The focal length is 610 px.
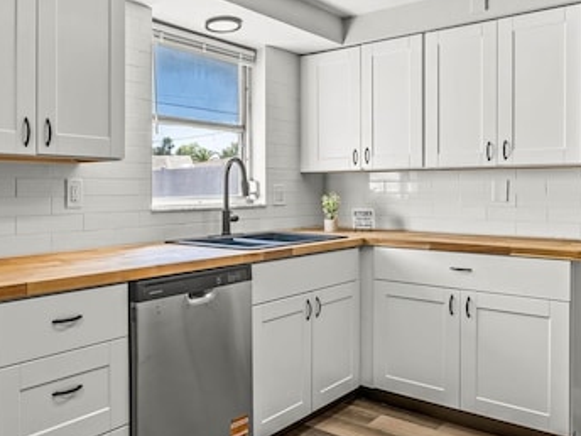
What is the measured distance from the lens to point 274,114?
407 centimetres

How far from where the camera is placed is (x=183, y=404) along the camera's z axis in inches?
92.1

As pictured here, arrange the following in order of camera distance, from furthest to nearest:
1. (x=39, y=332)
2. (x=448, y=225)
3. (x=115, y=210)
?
1. (x=448, y=225)
2. (x=115, y=210)
3. (x=39, y=332)

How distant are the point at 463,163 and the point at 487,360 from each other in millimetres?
1118

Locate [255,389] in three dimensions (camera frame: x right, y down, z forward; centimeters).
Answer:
(-16, 78, 278)

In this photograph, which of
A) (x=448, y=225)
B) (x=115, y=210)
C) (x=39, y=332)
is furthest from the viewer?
(x=448, y=225)

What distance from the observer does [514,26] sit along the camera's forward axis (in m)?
3.41

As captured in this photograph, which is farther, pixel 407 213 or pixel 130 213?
pixel 407 213

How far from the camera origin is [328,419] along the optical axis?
10.9 ft

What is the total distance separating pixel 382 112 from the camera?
3904 mm

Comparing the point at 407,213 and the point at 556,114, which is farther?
the point at 407,213

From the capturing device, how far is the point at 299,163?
14.1ft

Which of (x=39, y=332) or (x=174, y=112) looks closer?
(x=39, y=332)

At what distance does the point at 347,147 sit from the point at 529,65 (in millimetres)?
1191

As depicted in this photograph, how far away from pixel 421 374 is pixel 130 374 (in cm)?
183

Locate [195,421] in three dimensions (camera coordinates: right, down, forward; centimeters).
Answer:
(-38, 81, 240)

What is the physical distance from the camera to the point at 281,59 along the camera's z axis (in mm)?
4111

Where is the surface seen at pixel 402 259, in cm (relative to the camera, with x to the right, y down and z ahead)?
(62, 23, 347)

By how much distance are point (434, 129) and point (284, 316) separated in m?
1.53

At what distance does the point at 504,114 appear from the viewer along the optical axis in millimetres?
3462

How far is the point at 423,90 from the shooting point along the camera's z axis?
3751 millimetres

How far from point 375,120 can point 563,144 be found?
3.62 ft

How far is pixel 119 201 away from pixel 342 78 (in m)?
1.83
